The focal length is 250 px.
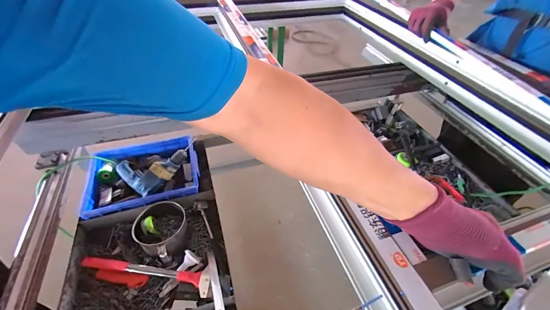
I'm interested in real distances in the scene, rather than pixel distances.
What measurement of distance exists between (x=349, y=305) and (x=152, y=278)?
841 millimetres

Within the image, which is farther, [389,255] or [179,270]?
[179,270]

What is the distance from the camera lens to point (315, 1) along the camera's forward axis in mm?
1195

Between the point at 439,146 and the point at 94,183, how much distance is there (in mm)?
1312

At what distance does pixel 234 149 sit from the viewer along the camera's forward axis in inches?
44.74

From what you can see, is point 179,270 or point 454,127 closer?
point 179,270

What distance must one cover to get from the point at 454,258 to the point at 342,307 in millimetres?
993

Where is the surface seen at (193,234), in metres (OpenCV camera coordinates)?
(-0.258, 0.251, 0.798)

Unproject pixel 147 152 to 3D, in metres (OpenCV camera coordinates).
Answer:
(-0.480, -0.008, 0.947)

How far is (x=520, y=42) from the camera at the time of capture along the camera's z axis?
72.4cm

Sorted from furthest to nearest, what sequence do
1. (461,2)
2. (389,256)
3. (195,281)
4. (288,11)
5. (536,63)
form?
(288,11)
(461,2)
(536,63)
(195,281)
(389,256)

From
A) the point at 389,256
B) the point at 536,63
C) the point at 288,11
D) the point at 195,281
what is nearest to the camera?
the point at 389,256

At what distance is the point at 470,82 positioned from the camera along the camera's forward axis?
785 millimetres

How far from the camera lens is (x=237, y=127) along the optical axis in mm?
246

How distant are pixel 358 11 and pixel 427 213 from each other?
1.174 m

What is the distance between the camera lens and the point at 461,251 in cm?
27.7

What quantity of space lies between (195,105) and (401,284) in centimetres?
28.0

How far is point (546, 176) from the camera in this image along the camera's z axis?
78.9 cm

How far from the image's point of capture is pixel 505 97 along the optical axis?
719mm

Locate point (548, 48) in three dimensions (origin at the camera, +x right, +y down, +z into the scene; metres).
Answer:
(0.767, -0.298, 0.706)

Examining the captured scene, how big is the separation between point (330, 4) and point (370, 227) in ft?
4.001

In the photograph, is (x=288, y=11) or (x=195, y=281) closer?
(x=195, y=281)

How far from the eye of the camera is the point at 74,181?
1.192 m
